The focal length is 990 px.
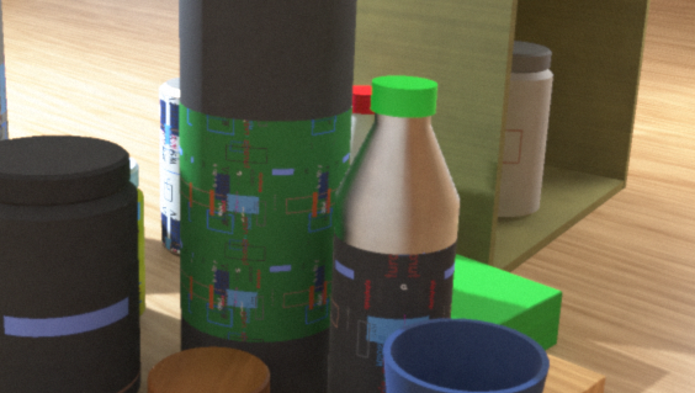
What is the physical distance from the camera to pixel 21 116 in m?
1.08

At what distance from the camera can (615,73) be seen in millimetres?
898

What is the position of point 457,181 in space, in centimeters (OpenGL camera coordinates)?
(7.5, 1.0, -67.1)

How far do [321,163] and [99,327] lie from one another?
5.19 inches

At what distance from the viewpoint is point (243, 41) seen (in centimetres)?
46.0

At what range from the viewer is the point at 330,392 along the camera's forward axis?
0.49m

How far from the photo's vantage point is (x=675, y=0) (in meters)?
2.56

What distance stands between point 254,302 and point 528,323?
0.552ft

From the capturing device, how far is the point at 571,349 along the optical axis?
0.60 m

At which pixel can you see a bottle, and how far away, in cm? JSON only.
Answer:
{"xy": [387, 258], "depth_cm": 44.5}

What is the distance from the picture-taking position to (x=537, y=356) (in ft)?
1.35

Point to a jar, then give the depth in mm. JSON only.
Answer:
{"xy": [52, 279], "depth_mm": 464}

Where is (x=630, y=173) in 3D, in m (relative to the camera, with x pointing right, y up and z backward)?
(0.282, 0.023, -0.975)

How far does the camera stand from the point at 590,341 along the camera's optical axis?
2.004 feet

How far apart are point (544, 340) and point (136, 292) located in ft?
0.80
